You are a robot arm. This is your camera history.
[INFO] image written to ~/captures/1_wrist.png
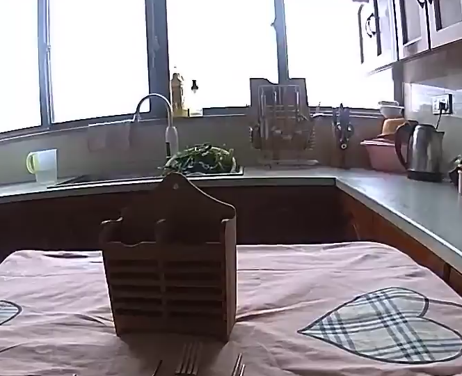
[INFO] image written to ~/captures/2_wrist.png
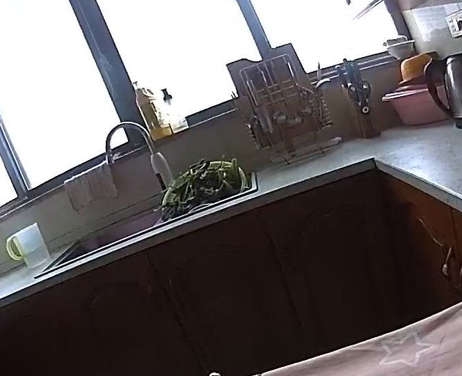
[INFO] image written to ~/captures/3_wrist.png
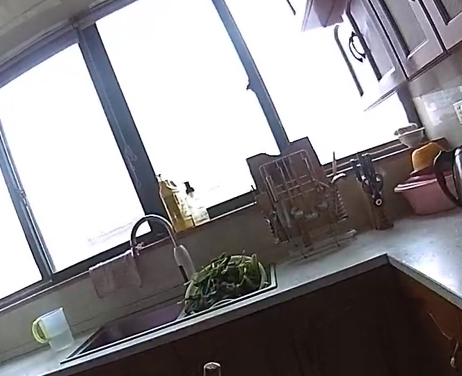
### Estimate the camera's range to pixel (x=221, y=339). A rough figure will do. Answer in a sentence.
The distance between the lens and pixel (x=221, y=339) is 1.2 m.

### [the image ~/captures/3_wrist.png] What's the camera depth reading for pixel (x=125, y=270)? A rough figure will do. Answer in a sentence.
Pixel (x=125, y=270) is at a depth of 1.8 m.

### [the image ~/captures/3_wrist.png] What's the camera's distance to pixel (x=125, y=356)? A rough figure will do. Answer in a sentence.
The range from the camera to pixel (x=125, y=356) is 1.2 m.

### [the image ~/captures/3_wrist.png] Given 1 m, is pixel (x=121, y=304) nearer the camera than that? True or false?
false

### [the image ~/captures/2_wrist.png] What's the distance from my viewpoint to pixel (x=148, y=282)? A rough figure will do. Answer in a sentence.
From the look of it, pixel (x=148, y=282) is 1.2 m from the camera.

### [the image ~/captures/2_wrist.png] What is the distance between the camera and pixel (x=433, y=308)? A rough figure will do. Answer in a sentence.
Pixel (x=433, y=308) has a depth from the camera of 0.9 m.

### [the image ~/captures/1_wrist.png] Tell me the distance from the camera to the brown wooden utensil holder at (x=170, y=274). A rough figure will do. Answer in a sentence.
The brown wooden utensil holder at (x=170, y=274) lies at roughly 0.5 m from the camera.

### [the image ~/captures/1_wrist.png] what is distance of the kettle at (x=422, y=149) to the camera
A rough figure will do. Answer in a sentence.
Looking through the camera, the kettle at (x=422, y=149) is about 1.6 m away.

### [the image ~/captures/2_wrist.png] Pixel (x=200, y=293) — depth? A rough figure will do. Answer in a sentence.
The camera is separated from pixel (x=200, y=293) by 1.2 m.

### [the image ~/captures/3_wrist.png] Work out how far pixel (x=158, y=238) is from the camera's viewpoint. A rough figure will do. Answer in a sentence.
Looking through the camera, pixel (x=158, y=238) is about 1.8 m away.

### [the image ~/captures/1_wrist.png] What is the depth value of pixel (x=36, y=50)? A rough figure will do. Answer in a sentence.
From where the picture was taken, pixel (x=36, y=50) is about 2.3 m away.

